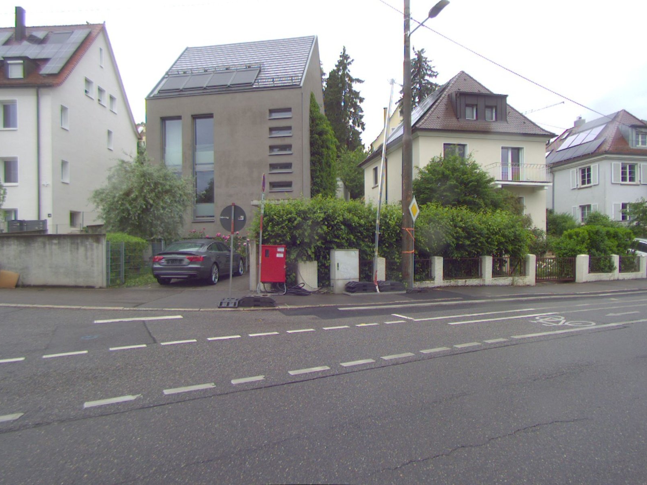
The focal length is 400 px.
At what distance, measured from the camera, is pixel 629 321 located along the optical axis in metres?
8.26

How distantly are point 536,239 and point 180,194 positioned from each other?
68.9ft

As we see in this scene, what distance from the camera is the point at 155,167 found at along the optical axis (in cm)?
1515

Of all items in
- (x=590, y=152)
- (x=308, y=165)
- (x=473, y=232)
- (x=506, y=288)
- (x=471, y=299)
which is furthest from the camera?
(x=590, y=152)

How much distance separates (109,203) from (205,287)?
6248mm

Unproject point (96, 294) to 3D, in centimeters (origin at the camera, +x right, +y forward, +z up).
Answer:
(-555, 956, -122)

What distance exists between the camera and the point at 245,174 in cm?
1865

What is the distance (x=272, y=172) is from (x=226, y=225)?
9928 mm

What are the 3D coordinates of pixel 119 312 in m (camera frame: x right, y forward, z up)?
(-4.03, 7.71, -1.32)

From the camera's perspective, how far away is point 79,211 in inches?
947

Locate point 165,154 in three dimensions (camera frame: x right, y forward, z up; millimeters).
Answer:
(-7815, 19393, 4186)

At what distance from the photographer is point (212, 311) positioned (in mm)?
8131

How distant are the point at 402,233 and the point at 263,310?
5.81 m

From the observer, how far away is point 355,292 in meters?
11.0

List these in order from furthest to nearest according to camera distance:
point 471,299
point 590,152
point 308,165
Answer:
point 590,152
point 308,165
point 471,299

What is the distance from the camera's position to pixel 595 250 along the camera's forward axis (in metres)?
18.7

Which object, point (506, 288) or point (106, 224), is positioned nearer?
point (506, 288)

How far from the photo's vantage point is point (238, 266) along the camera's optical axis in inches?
605

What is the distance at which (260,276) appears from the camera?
1065 cm

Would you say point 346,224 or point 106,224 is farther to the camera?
point 106,224

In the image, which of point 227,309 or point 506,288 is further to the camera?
point 506,288

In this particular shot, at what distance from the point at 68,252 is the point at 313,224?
7.17 m

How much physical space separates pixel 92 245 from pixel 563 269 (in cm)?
1875
